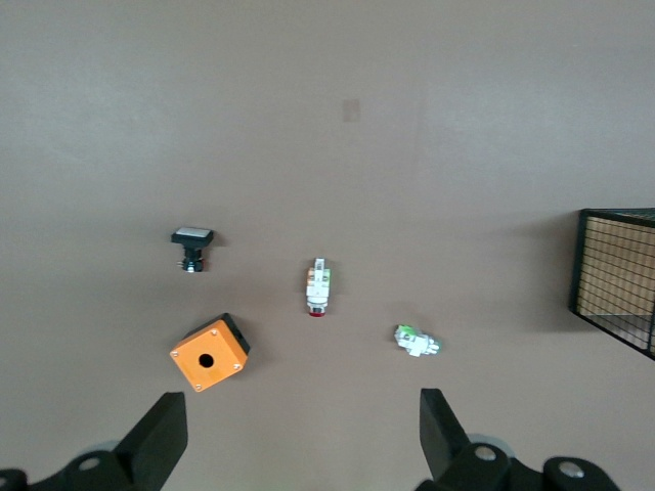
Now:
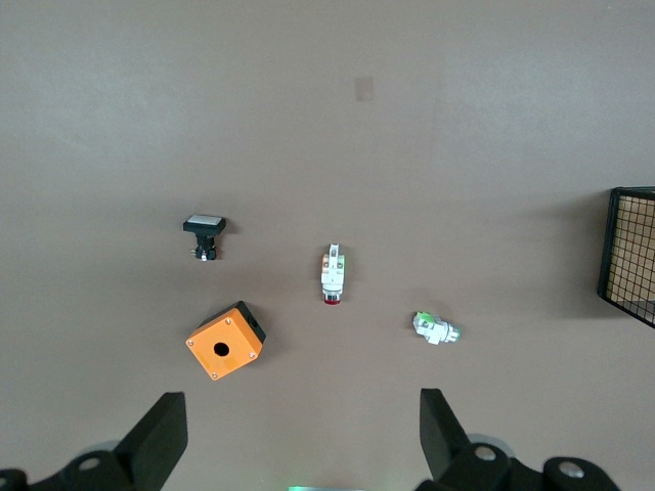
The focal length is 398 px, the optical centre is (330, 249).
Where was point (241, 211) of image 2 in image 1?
[228, 224]
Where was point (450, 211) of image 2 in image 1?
[431, 228]
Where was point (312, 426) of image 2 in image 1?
[295, 438]
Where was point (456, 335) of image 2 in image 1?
[437, 347]
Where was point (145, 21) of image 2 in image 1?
[141, 39]
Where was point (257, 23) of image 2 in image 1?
[250, 45]
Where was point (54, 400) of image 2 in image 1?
[30, 414]
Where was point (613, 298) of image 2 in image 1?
[583, 312]
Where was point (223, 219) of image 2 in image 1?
[211, 232]
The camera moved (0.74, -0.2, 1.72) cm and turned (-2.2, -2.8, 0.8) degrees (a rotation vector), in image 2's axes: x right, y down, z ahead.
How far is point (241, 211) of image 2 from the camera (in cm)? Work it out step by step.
Match in image 1: (228, 224)
Lens distortion: small
Without the rotation = (228, 224) rotated by (2.2, 2.8, -0.8) degrees = (248, 210)
Disparity in x = 248 - 241 = 7 px, too small to triangulate
Estimated depth ≈ 56.1 cm
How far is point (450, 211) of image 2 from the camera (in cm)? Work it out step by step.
Match in image 1: (431, 228)
Lens distortion: small
Without the rotation = (431, 228) rotated by (2.2, 2.8, -0.8) degrees = (452, 211)
Disparity in x = 452 - 450 = 2 px, too small to triangulate
Estimated depth ≈ 54.8 cm
